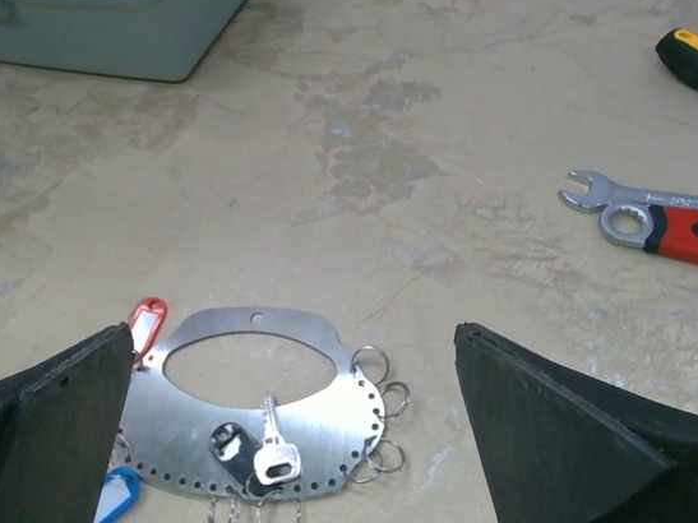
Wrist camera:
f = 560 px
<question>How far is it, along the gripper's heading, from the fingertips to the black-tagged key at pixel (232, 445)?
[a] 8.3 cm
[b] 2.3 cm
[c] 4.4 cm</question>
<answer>c</answer>
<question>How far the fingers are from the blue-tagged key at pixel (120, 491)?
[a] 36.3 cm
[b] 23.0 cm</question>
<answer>b</answer>
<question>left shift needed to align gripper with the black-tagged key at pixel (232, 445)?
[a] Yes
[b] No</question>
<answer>a</answer>
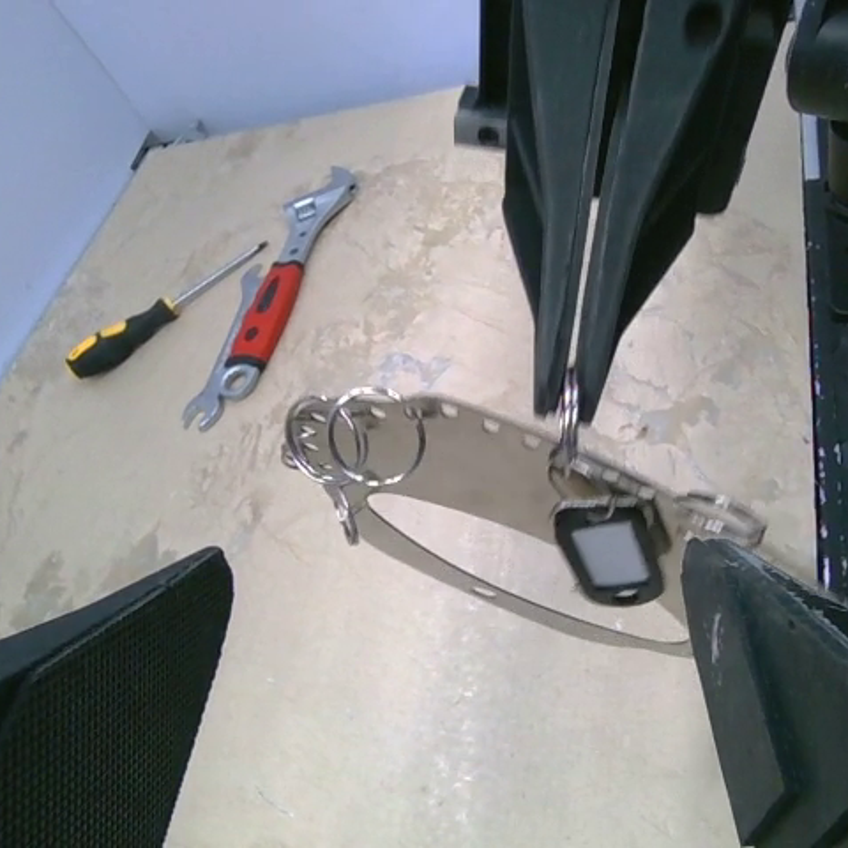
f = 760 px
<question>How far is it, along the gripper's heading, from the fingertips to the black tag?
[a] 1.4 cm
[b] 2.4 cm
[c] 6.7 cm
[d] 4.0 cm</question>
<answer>a</answer>
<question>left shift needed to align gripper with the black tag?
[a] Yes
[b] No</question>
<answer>b</answer>
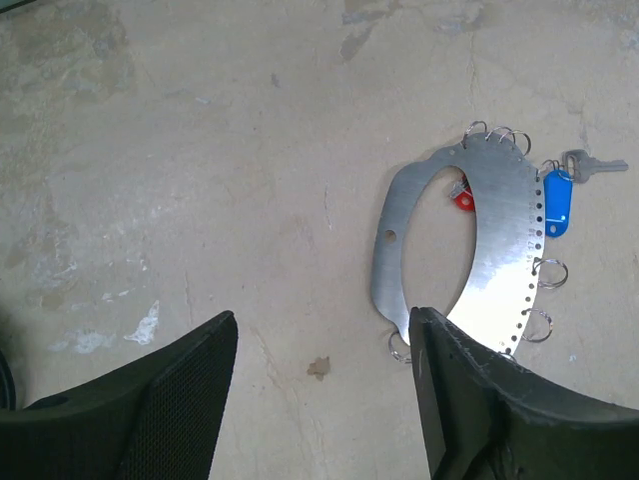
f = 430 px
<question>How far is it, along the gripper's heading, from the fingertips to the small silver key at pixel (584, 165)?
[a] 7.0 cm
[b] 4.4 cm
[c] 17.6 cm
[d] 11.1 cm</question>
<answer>c</answer>
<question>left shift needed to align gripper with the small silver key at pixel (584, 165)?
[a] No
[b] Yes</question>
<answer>a</answer>
